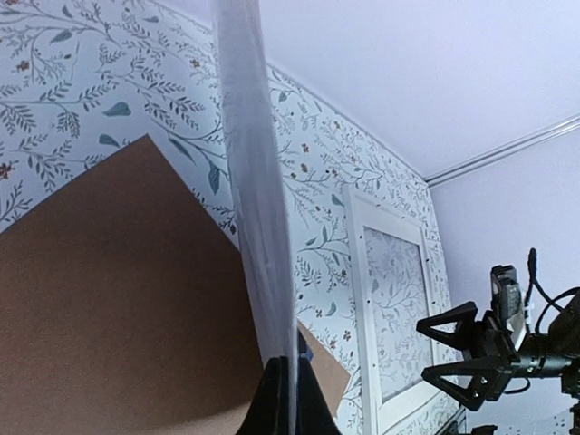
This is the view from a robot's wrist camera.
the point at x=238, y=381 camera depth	274 mm
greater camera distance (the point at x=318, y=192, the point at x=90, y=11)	the point at x=318, y=192
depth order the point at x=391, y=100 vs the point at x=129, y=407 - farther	the point at x=391, y=100
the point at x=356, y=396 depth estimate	387 mm
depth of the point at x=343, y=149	573 mm
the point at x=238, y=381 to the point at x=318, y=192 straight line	294 mm
